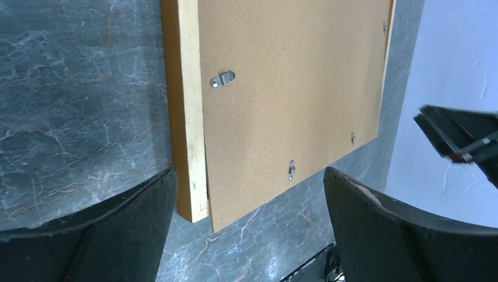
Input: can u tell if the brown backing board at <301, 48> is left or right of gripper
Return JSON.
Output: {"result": "right"}
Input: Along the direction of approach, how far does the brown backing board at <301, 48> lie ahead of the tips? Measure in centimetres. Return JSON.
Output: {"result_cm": 15.4}
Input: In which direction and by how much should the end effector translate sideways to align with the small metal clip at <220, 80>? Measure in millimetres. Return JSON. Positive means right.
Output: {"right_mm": -22}
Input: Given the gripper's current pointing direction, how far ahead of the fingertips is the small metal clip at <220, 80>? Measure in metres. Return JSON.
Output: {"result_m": 0.074}
